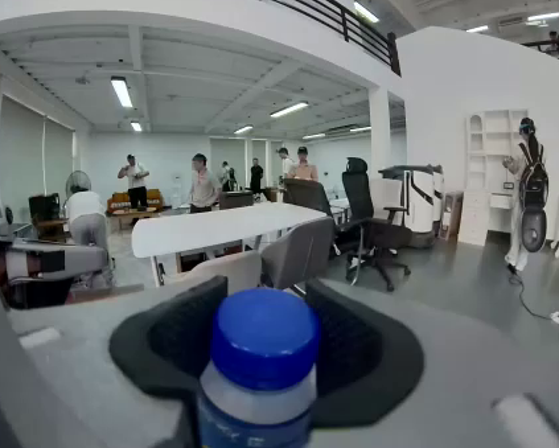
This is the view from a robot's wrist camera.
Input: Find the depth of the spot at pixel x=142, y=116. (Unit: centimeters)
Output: 398.5 centimeters.
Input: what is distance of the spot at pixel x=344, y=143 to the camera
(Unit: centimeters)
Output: 561.8 centimeters.
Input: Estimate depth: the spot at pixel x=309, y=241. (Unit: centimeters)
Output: 103.3 centimeters.
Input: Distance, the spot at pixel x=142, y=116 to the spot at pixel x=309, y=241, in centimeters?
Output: 551.3 centimeters.
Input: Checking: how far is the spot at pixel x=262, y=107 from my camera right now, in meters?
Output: 4.305 meters.
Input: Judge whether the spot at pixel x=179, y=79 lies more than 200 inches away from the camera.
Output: No.
